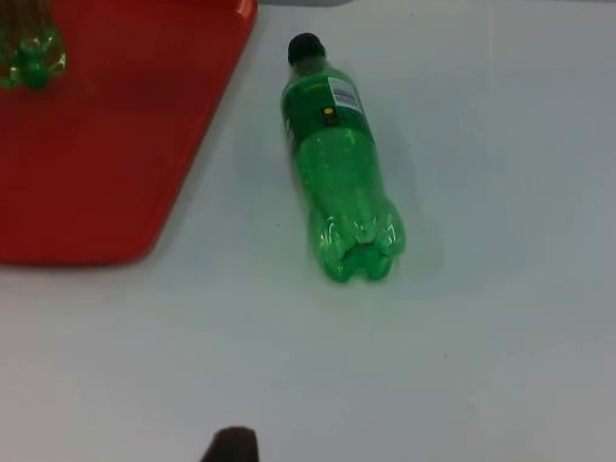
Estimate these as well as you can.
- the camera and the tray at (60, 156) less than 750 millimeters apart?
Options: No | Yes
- Yes
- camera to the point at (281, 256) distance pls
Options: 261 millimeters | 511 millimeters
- 511 millimeters
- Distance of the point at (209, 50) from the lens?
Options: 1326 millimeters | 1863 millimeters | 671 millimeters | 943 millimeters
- 671 millimeters
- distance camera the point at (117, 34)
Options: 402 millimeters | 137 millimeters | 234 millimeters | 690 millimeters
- 690 millimeters
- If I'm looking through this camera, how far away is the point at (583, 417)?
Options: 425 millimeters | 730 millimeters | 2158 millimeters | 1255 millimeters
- 425 millimeters
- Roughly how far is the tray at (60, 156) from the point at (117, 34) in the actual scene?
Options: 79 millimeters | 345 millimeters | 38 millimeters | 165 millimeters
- 165 millimeters
